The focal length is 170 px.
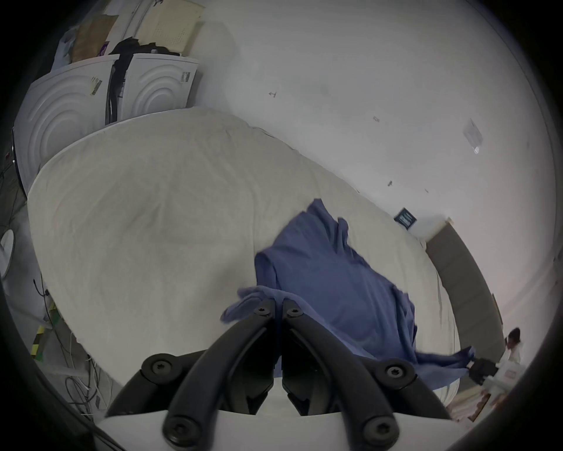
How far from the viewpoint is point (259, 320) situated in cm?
8.0

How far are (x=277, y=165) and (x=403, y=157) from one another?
85.4cm

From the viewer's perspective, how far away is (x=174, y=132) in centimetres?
49.3

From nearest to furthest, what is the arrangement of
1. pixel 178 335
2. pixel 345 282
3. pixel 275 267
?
pixel 178 335 → pixel 275 267 → pixel 345 282

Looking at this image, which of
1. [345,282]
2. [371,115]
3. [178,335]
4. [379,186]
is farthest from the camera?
[379,186]

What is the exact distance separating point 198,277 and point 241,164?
40.5 centimetres

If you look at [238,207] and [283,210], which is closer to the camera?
[238,207]

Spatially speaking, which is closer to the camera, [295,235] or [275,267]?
[275,267]

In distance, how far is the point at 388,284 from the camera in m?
0.455

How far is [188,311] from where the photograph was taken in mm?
206

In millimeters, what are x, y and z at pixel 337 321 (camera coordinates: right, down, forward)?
(118, 201, 302)

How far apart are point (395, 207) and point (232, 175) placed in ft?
3.742

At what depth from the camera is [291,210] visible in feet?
1.583

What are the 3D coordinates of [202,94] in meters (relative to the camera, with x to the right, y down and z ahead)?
(-0.616, -1.022, 0.940)

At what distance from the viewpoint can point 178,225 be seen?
0.288 metres

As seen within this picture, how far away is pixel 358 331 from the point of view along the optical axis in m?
0.306

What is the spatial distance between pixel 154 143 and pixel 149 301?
0.499 m

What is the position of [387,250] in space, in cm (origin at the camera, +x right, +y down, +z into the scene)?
(45.8, 10.2, 62.5)

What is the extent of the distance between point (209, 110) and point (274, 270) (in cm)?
110.0

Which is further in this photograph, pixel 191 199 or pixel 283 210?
pixel 283 210

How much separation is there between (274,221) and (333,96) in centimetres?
91.2

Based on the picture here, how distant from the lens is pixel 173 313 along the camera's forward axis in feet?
0.629

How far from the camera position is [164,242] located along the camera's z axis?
9.96 inches
